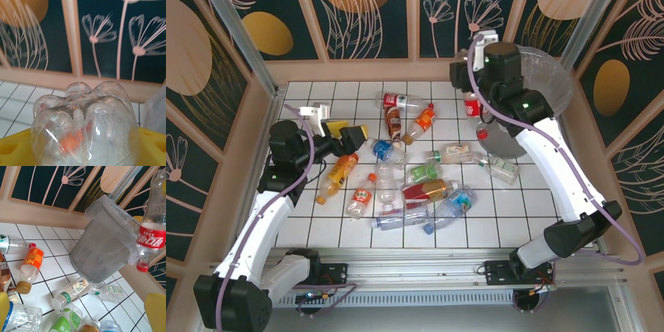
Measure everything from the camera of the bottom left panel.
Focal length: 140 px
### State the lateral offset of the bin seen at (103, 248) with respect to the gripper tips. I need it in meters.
Right by 0.102 m.

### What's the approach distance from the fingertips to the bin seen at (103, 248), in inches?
15.3 in.

